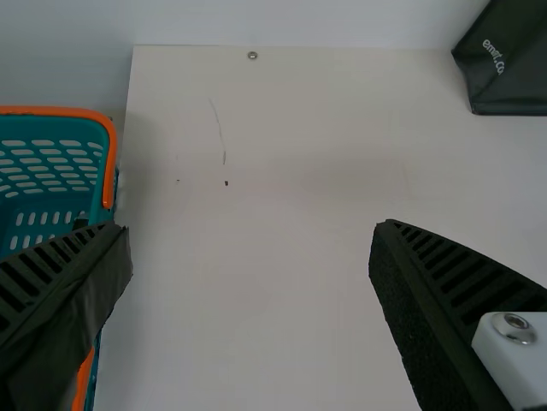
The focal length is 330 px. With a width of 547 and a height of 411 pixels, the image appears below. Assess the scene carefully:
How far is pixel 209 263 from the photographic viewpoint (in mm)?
368

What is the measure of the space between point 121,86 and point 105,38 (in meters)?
0.092

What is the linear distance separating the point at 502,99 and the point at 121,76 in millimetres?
564

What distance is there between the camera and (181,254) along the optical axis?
0.369 meters

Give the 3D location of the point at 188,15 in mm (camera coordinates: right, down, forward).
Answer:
(-114, -246, 442)

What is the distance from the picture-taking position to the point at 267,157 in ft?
1.396

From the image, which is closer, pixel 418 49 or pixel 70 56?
pixel 70 56

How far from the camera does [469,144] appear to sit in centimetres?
45.8

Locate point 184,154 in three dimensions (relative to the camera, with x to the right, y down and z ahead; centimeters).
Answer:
(-11.2, -5.7, 41.9)

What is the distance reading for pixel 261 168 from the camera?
0.419 metres

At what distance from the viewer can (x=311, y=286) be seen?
367mm

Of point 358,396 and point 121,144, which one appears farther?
point 121,144

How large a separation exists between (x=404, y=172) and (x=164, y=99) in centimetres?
33.3

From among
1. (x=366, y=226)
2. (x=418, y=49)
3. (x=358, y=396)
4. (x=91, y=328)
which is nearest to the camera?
(x=91, y=328)

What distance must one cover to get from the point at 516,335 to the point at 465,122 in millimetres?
488

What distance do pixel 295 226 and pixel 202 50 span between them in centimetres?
29.5

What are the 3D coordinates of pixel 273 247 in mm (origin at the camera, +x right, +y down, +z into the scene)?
(-1, 54, 380)

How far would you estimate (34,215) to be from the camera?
0.512 meters

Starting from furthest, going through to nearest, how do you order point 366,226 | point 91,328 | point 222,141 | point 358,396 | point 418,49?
point 418,49, point 222,141, point 366,226, point 358,396, point 91,328

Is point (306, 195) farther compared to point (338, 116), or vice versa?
point (338, 116)

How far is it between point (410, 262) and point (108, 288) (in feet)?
0.281

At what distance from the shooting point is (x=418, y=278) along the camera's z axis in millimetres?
85

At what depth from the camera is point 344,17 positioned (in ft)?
1.519
